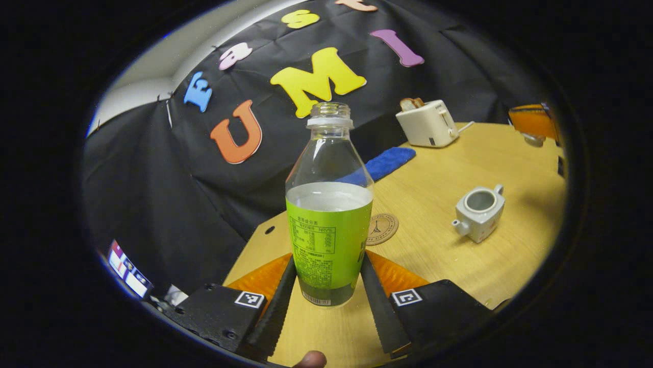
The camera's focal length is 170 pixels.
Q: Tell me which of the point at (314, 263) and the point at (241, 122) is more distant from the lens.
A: the point at (241, 122)
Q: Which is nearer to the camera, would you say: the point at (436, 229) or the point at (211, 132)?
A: the point at (436, 229)
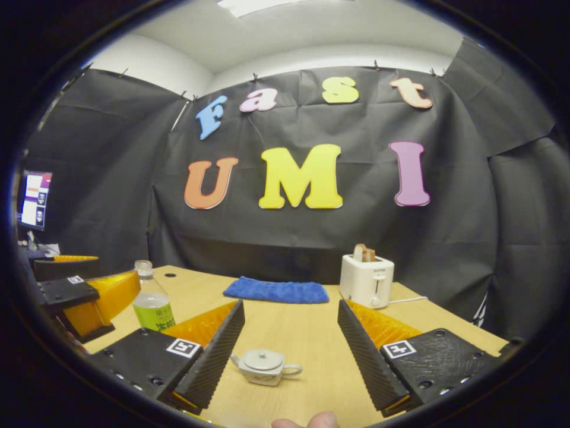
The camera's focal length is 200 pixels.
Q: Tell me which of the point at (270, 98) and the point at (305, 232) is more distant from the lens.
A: the point at (270, 98)
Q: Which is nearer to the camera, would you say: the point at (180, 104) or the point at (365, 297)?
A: the point at (365, 297)
